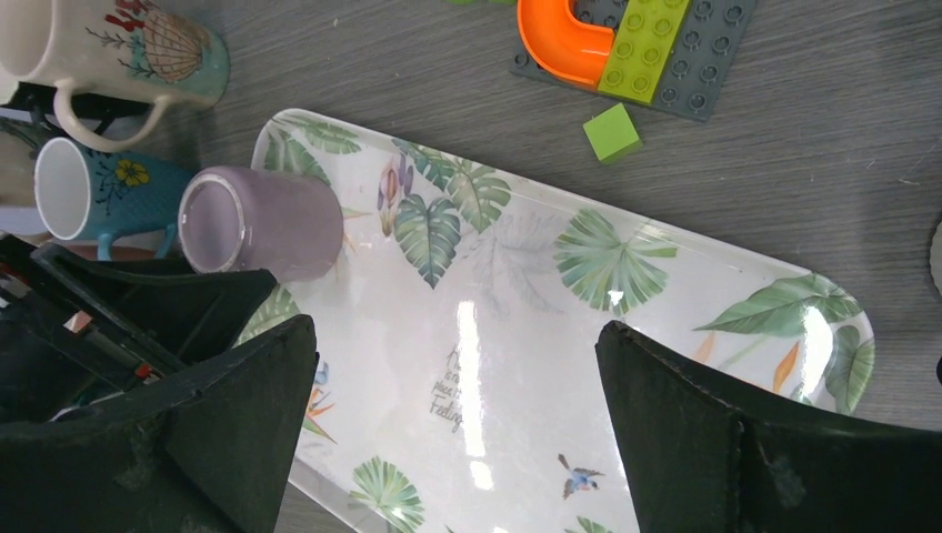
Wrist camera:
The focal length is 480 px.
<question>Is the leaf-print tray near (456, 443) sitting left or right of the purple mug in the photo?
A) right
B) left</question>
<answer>A) right</answer>
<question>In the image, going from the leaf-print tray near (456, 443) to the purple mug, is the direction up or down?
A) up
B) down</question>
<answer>A) up</answer>
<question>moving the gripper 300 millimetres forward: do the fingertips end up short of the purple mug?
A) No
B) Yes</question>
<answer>A) No</answer>
